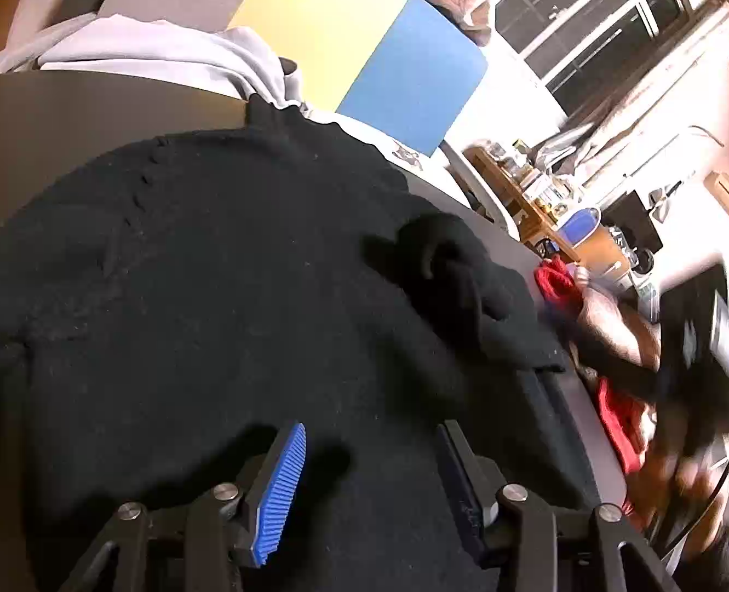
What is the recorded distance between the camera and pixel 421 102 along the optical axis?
36.13 inches

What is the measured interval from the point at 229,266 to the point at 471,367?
0.558 feet

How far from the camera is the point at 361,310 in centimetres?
20.0

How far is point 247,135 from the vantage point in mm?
239

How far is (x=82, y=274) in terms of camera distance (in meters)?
0.104

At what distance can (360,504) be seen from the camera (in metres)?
0.120

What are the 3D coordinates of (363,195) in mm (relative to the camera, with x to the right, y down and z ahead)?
(-1, -91, 298)

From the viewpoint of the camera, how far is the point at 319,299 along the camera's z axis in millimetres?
187

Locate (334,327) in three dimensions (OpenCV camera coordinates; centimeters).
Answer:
(-1.6, 1.7, 18.1)

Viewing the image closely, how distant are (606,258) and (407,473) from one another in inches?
93.07

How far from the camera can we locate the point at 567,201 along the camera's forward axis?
1.375 meters

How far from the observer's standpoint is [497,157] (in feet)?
4.424

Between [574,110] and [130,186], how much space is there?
199.3 centimetres

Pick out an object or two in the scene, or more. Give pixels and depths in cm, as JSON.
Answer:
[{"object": "sleeve", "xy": [457, 279], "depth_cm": 22.5}]

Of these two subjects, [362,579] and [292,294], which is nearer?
[362,579]

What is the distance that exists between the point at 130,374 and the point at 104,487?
4.3 centimetres

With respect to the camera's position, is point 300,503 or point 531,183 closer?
point 300,503
